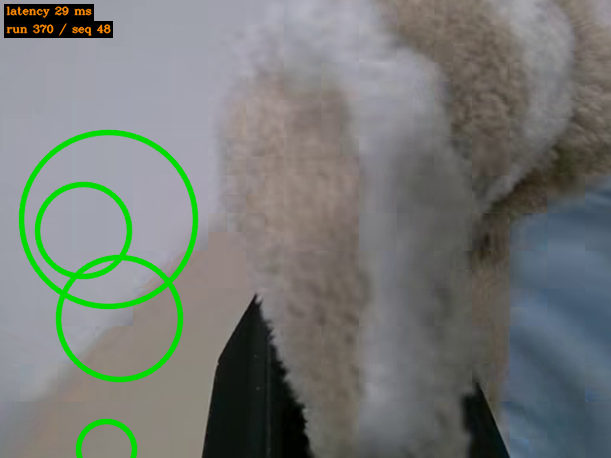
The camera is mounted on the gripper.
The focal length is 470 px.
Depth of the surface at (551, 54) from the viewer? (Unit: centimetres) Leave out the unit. 7.0
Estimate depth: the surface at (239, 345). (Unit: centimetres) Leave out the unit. 6.6
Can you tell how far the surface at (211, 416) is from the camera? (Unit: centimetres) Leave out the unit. 6.1
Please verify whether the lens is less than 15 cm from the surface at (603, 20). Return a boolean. True
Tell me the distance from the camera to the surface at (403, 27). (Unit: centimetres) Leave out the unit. 6.3
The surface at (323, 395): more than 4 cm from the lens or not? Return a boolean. True
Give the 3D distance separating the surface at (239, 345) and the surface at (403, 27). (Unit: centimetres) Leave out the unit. 4.9
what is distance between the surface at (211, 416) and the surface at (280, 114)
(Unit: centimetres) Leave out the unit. 4.2
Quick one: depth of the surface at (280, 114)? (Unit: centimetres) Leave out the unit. 6.4
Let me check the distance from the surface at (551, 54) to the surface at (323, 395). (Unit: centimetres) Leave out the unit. 5.8
